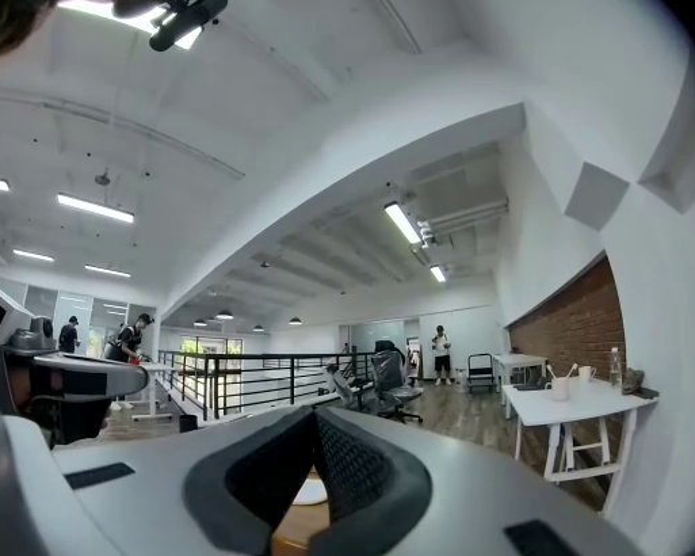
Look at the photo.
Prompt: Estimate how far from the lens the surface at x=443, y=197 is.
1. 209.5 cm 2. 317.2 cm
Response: 2.

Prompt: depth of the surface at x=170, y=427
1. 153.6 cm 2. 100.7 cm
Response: 1.

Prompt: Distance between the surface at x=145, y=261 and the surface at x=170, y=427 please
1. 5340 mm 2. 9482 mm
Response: 1.

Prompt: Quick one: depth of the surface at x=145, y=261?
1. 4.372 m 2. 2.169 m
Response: 1.

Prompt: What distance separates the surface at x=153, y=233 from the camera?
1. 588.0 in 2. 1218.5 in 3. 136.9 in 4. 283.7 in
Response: 3.

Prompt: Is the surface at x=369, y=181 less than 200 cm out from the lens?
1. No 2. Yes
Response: 2.

